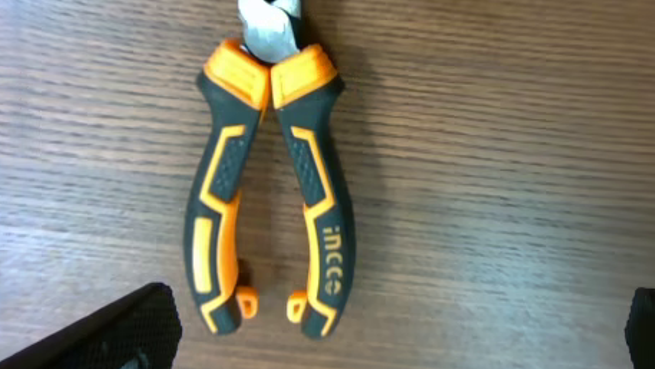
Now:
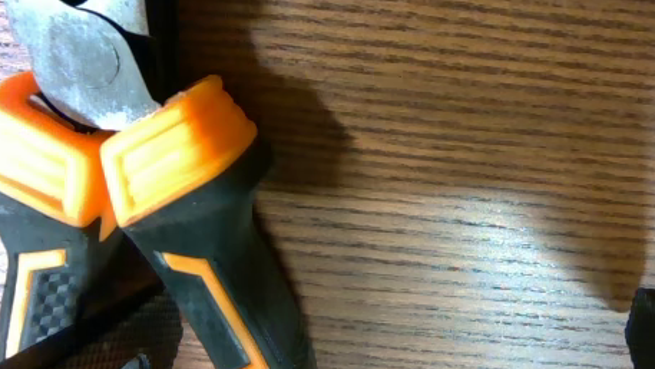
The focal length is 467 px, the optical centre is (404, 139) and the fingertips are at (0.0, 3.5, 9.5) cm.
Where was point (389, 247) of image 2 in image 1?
[402, 147]
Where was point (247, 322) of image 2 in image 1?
[327, 172]
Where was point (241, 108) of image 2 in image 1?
[331, 61]
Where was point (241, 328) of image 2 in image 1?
[324, 174]
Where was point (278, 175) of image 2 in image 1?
[343, 102]
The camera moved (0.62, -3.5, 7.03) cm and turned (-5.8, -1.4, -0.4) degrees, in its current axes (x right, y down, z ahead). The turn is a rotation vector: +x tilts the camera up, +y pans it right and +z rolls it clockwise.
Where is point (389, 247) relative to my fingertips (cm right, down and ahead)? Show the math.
In image 1: (402, 147)
Lens distortion: small
Corrected for the turn = (402, 147) rotated by (5.8, 1.4, 0.4) degrees = (414, 100)
Parallax in y = 100 − 247 = -147 px
Pixels from centre = 100 − 139 = -39 px
Depth = (focal length × move down − pixels from centre × move ahead) ÷ parallax = (467 × (-3.5) − (-39) × 7.03) ÷ (-147) = (-1634.5 − (-274.17)) ÷ (-147) = -1360.33 ÷ (-147) = 9.3 cm
Right of the camera = (x − centre x) × depth ÷ focal length = (389 − 404) × 9.3 ÷ 467 = -0.3 cm
Down from the camera = (y − centre y) × depth ÷ focal length = (247 − 139) × 9.3 ÷ 467 = 2.2 cm
From the fingertips = (right, down, depth) − fingertips = (-0.3, 2.2, 9.3) − (0.0, 3.5, 9.5) = (-0.3, -1.3, -0.2) cm
Would closing now pinch that exact spot? maybe
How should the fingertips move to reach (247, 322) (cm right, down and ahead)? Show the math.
In image 1: (327, 172)
Lens distortion: small
Corrected for the turn = (327, 172) rotated by (5.8, 1.4, 0.4) degrees = (339, 124)
Parallax in y = 124 − 322 = -198 px
Pixels from centre = 124 − 139 = -15 px
Depth = (focal length × move down − pixels from centre × move ahead) ÷ parallax = (467 × (-3.5) − (-15) × 7.03) ÷ (-198) = (-1634.5 − (-105.45)) ÷ (-198) = -1529.05 ÷ (-198) = 7.7 cm
Right of the camera = (x − centre x) × depth ÷ focal length = (247 − 404) × 7.7 ÷ 467 = -2.6 cm
Down from the camera = (y − centre y) × depth ÷ focal length = (322 − 139) × 7.7 ÷ 467 = 3.0 cm
From the fingertips = (right, down, depth) − fingertips = (-2.6, 3.0, 7.7) − (0.0, 3.5, 9.5) = (-2.6, -0.5, -1.8) cm
Would closing now pinch that exact spot? maybe
